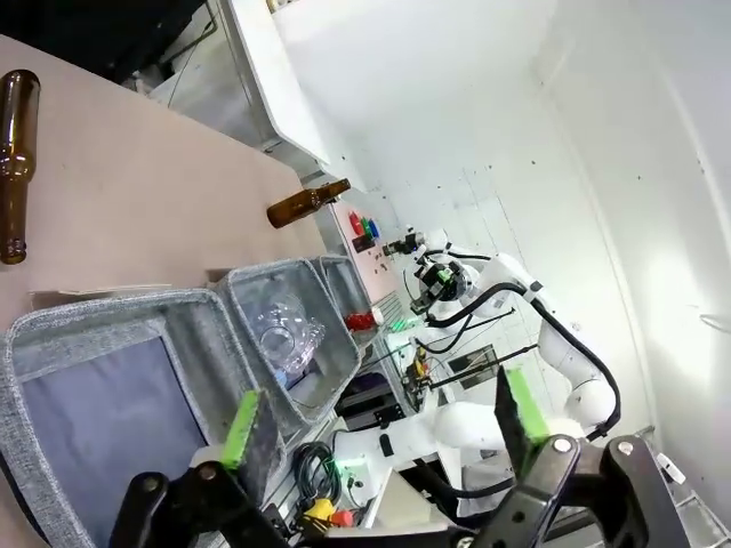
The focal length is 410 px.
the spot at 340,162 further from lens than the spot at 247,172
yes
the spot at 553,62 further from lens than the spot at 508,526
yes
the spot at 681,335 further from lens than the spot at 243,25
yes
